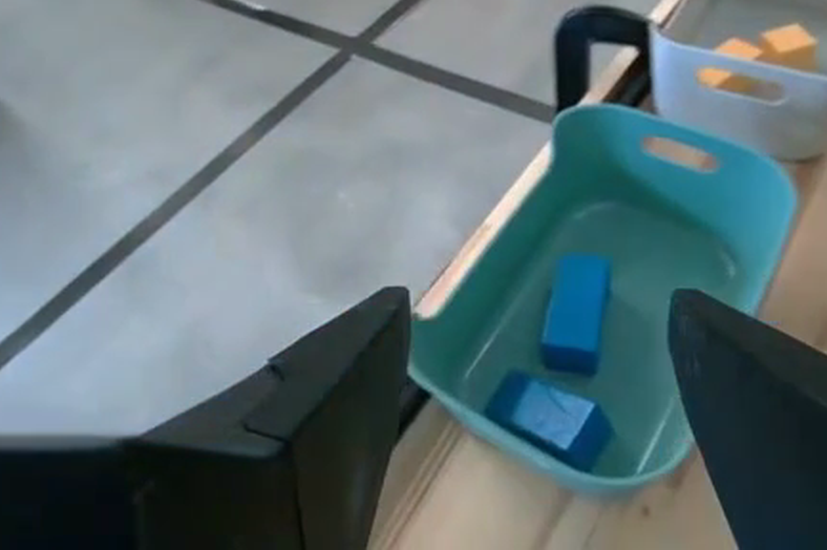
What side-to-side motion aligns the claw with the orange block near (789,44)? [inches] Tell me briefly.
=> Around 8.1 in right.
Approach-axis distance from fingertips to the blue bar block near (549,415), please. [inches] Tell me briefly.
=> Around 6.6 in to go.
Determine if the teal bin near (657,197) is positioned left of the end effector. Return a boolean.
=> False
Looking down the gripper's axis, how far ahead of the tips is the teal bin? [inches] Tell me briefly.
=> About 11.0 in.
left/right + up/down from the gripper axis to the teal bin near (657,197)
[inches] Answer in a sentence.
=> Move the gripper 3.7 in right and 2.8 in down.
